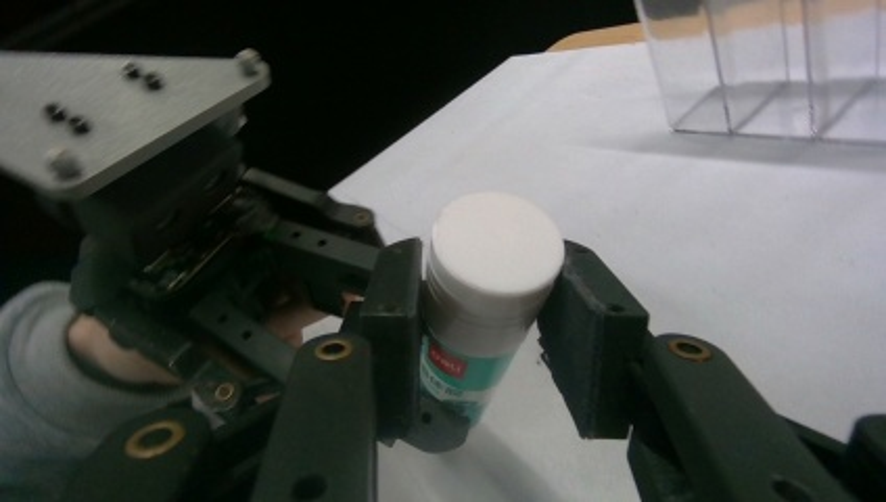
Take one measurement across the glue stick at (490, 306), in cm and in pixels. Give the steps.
True size ~ 2.3 cm
Opposite edges: (425, 271), (528, 327)
Apparent size = sqrt((528 - 425)**2 + (327 - 271)**2) = 117 px
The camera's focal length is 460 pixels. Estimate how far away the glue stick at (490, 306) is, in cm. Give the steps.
Depth = focal length * true size / apparent size = 460 * 2.3 / 117 = 9.0 cm
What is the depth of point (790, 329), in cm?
16.4
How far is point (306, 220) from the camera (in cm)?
17.3
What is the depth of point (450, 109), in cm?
55.8
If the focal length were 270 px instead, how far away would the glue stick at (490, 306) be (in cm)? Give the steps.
Depth = focal length * true size / apparent size = 270 * 2.3 / 117 = 5.3 cm
